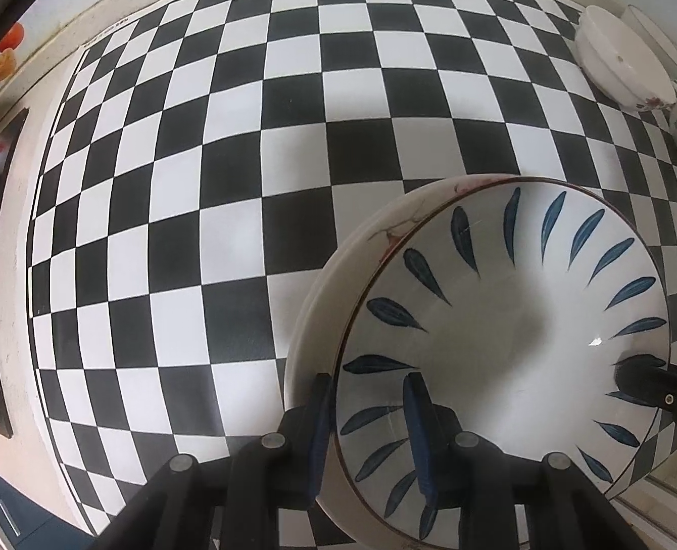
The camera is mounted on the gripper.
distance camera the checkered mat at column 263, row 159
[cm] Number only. 16.1
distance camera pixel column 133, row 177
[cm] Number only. 16.3
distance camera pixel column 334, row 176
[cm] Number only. 15.9
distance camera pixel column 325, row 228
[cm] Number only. 15.6
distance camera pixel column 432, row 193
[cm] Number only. 12.7
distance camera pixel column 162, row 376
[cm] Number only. 15.1
